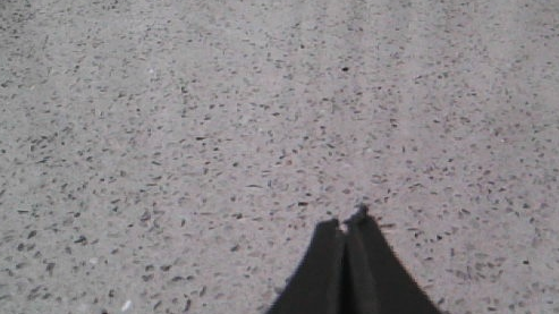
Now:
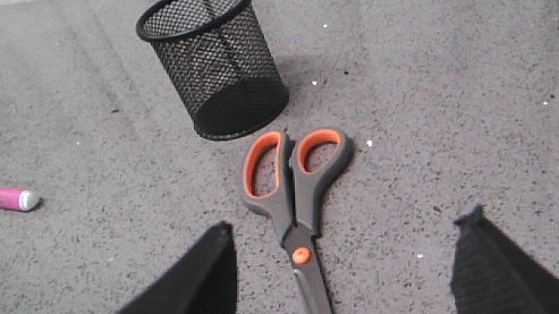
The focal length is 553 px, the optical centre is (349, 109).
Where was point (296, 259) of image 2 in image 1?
out of view
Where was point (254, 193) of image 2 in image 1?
out of view
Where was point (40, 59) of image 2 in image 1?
out of view
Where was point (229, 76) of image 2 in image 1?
out of view
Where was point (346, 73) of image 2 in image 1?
out of view
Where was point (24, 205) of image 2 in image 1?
out of view
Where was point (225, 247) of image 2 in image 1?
on the gripper
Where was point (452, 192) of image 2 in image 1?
out of view
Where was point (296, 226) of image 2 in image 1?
out of view
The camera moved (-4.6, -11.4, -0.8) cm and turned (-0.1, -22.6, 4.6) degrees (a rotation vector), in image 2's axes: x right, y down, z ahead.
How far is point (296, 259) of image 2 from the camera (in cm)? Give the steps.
Match in image 1: out of view, so can't triangulate
Estimated depth ~ 30.9 cm
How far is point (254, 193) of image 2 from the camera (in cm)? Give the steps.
Match in image 1: out of view, so can't triangulate
Estimated depth ~ 37.3 cm
